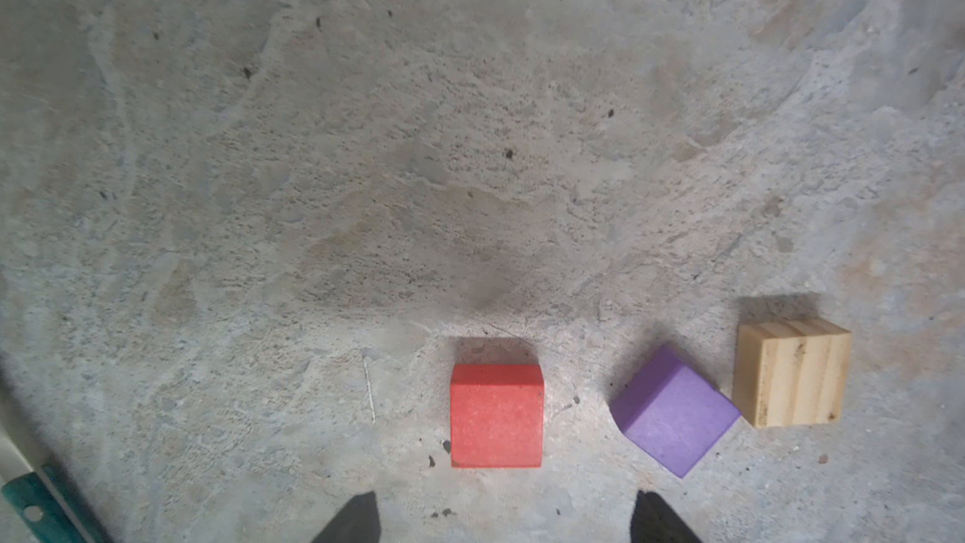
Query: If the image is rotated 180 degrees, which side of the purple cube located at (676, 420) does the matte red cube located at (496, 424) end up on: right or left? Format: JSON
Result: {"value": "right"}
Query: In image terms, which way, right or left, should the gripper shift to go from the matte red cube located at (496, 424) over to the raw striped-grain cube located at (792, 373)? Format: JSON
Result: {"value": "right"}
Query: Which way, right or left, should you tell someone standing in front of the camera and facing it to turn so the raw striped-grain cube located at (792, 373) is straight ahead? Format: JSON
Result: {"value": "left"}
